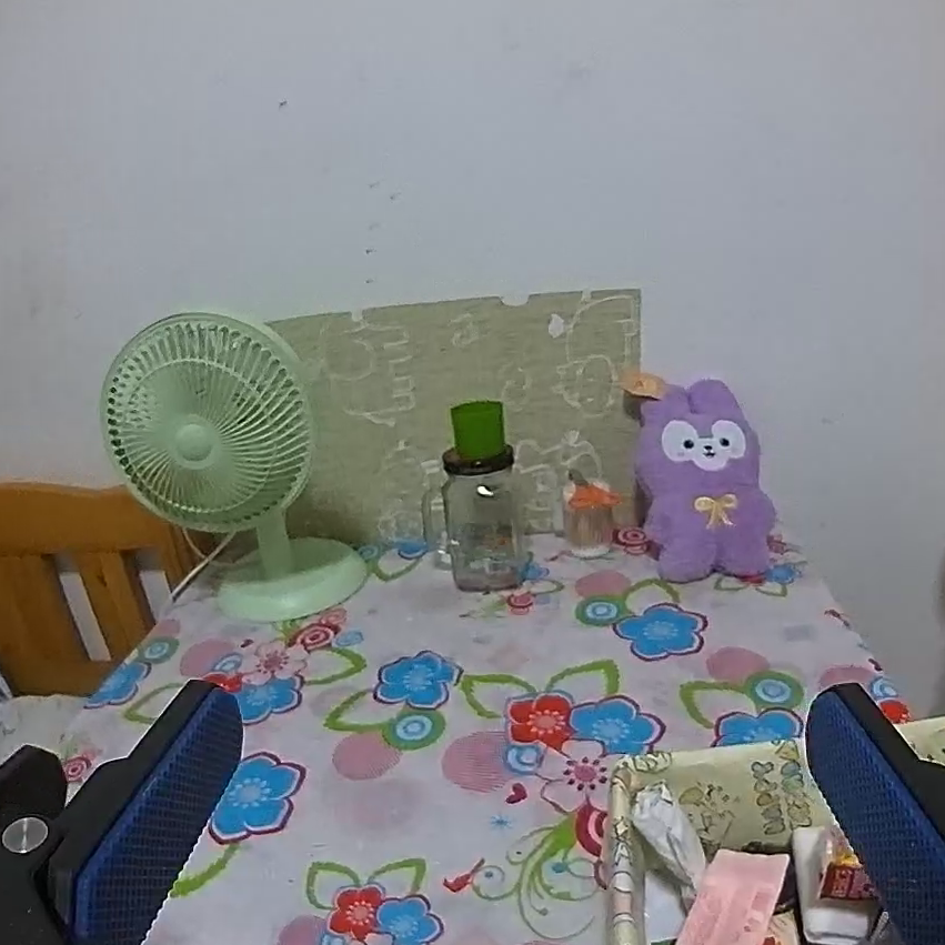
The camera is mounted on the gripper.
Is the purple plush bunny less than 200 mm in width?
Yes.

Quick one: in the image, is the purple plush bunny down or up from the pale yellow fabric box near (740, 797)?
Up.

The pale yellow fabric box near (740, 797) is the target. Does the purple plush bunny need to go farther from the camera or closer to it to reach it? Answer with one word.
Closer.

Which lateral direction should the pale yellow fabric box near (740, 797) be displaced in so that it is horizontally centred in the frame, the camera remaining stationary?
Left.

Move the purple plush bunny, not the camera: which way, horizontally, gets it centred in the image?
Left.

